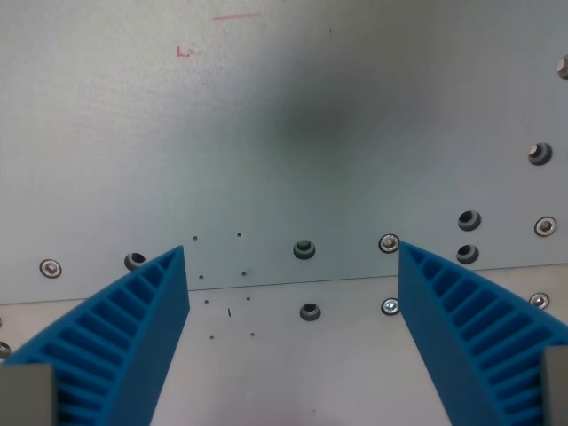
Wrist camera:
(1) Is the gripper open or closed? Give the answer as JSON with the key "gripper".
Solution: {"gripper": "open"}
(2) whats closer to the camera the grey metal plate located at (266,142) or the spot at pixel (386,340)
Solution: The grey metal plate located at (266,142)
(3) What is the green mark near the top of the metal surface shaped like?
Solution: The mark near the top is pinkish-red, not green, and it is a short line.
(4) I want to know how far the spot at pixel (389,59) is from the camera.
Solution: 15.5 inches
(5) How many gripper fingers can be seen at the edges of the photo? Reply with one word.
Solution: Two
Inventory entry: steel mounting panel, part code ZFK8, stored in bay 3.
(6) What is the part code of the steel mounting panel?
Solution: The part code of the steel mounting panel is ZFK8.
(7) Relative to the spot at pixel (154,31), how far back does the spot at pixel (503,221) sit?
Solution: 2.5 inches
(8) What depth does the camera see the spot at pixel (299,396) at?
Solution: 20.2 inches
